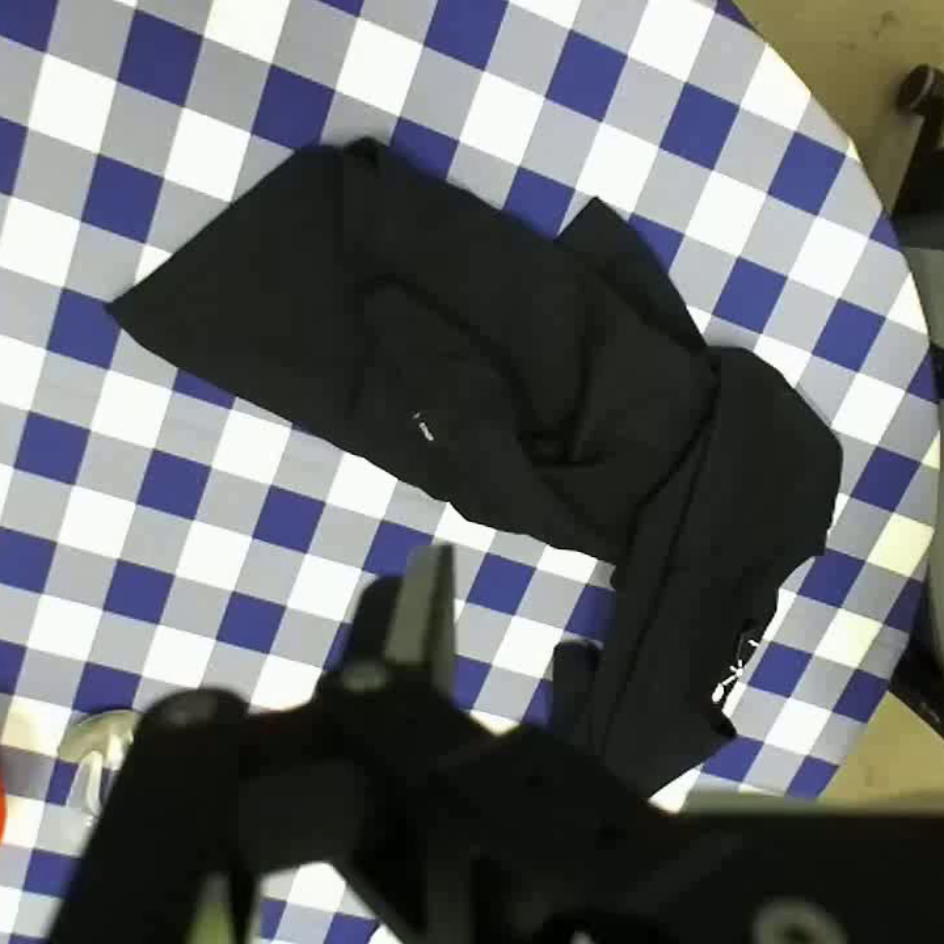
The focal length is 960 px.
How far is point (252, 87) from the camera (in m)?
0.58
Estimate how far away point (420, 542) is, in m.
0.69
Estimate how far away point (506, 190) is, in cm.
61.6
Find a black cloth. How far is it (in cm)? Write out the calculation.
Position in the image: (488, 352)
Endpoints: (268, 176), (758, 633)
Size in the image = √((758 − 268)² + (633 − 176)²) = 670 px
Real size ≈ 47.8 cm
Distance = focal length × real size / size in the image = 960 × 47.8 / 670 = 68.5 cm
